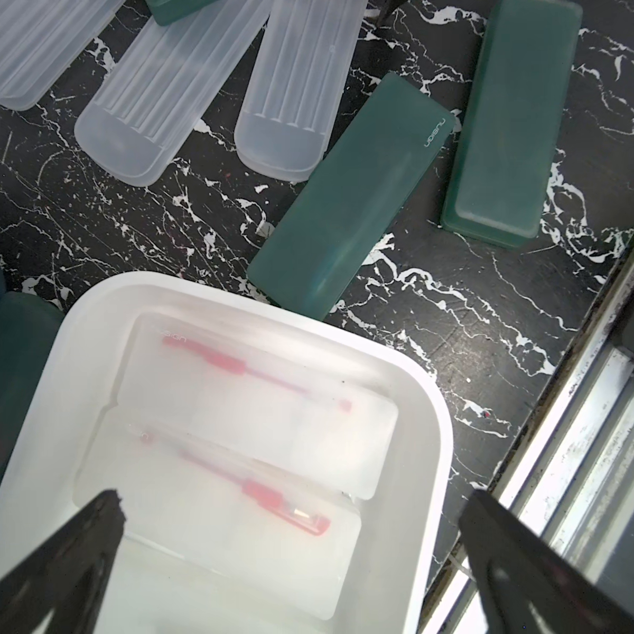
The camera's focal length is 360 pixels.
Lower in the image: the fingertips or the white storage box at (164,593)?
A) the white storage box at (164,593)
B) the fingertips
A
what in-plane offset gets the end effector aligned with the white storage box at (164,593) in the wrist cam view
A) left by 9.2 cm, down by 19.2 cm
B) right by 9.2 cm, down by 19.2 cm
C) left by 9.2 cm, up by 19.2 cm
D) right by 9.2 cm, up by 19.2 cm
A
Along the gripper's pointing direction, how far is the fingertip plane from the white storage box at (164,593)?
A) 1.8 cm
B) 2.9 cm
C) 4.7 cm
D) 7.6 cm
D
